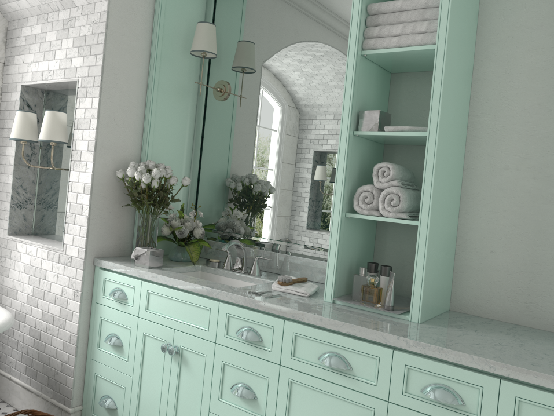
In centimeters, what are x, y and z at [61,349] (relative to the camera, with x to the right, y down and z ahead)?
(-137, 90, 328)

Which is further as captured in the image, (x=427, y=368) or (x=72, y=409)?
(x=72, y=409)

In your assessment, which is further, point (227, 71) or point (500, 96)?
point (227, 71)

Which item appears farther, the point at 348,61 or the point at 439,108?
the point at 348,61

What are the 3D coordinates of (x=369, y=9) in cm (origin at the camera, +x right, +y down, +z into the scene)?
(46, -99, 254)

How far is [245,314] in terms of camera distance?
2.53 meters

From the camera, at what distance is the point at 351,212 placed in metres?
2.65

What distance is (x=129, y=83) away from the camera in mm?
3307

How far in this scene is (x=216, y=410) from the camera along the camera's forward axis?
2.62 metres

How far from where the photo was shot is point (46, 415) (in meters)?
3.00

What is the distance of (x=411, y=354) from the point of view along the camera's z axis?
2059mm

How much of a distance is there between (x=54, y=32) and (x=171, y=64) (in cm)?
81

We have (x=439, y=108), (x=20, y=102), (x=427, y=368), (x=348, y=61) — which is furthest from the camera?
(x=20, y=102)

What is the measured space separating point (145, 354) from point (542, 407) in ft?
6.66

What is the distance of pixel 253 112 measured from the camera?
3448 mm

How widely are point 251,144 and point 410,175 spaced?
122cm

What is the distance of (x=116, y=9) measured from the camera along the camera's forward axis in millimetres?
3164

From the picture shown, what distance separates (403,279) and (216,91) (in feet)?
5.93

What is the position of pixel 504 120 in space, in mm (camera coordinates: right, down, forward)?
(1130, -436, 2540)

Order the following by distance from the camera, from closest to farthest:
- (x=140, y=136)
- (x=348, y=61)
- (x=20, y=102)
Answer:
1. (x=348, y=61)
2. (x=140, y=136)
3. (x=20, y=102)

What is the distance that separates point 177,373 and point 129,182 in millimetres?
1190

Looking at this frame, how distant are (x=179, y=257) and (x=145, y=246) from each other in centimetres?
26

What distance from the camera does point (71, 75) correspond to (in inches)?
130
